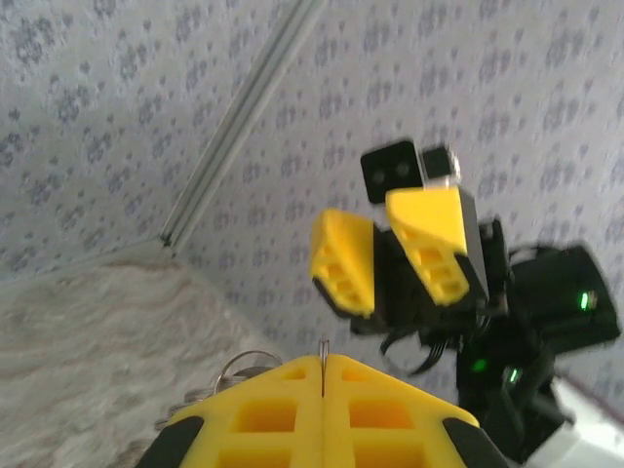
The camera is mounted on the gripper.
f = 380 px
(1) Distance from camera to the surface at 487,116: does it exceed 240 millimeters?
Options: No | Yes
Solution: Yes
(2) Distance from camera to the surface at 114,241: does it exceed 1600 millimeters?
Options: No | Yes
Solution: No
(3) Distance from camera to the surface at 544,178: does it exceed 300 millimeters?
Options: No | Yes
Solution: Yes
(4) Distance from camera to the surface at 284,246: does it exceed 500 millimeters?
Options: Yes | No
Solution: Yes
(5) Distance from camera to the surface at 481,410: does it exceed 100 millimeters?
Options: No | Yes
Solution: Yes
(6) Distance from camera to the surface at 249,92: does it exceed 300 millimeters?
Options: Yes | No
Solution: Yes
